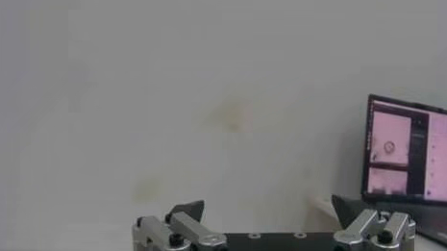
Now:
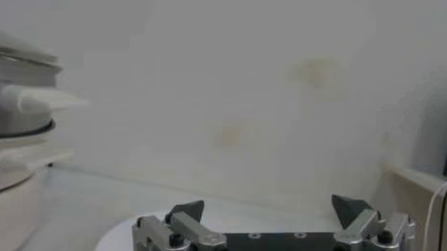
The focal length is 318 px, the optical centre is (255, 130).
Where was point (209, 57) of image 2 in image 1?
[116, 110]
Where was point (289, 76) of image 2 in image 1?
[204, 122]
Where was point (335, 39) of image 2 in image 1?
[247, 82]
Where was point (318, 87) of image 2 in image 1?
[234, 130]
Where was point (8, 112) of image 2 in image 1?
out of view
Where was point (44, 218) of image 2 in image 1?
out of view
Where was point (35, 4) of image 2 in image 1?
out of view
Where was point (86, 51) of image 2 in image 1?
out of view
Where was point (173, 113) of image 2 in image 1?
[81, 172]
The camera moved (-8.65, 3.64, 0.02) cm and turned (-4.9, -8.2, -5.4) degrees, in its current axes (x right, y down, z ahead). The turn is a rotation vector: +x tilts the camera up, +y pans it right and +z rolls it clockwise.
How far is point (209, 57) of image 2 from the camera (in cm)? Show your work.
In image 1: (116, 110)
Lens distortion: small
With the camera's turn undone = (116, 110) rotated by (4.9, 8.2, 5.4) degrees = (170, 74)
Parallax in x = 170 − 209 = -39 px
Pixels from centre = 170 − 255 = -85 px
Depth = (focal length × move right − pixels from centre × move ahead) ÷ parallax = (318 × (-8.65) − (-85) × 0.02) ÷ (-39) = (-2750.7 − (-1.7)) ÷ (-39) = -2749 ÷ (-39) = 70.5 cm
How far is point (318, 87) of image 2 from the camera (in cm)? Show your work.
In image 1: (234, 130)
Lens distortion: small
With the camera's turn undone = (234, 130) rotated by (4.9, 8.2, 5.4) degrees = (281, 103)
Parallax in x = 281 − 318 = -37 px
Pixels from centre = 281 − 255 = 26 px
Depth = (focal length × move right − pixels from centre × move ahead) ÷ parallax = (318 × (-8.65) − 26 × 0.02) ÷ (-37) = (-2750.7 − 0.52) ÷ (-37) = -2751.22 ÷ (-37) = 74.4 cm
